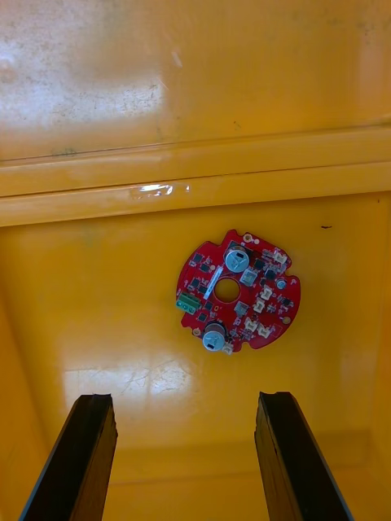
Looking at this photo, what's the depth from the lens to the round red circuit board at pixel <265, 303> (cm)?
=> 23.7 centimeters.
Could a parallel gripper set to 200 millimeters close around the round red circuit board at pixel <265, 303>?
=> Yep.
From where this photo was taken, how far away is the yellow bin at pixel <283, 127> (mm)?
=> 216 millimeters.
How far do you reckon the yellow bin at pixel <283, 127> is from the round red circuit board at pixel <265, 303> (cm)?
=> 12.4 centimeters.
